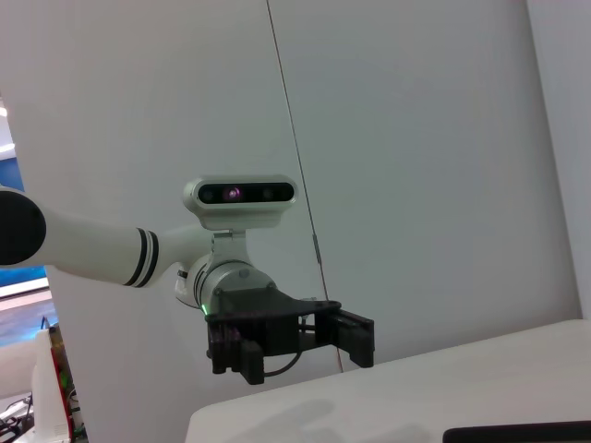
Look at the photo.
What distance separates pixel (x=304, y=37) from the camera, in inches? Leave out the unit.
=> 31.2
How far back from the lens is pixel (x=270, y=244), in inches? Leave out the unit.
=> 32.1
Can you measure pixel (x=508, y=60) to pixel (x=270, y=244), in inches? Leave out the unit.
=> 17.0
Give me the depth of pixel (x=243, y=286). Answer in inches. Leave out the unit.
=> 20.4
Please estimate how far pixel (x=98, y=133) lies from pixel (x=463, y=255). Answer in inches. Leave out the unit.
=> 21.8
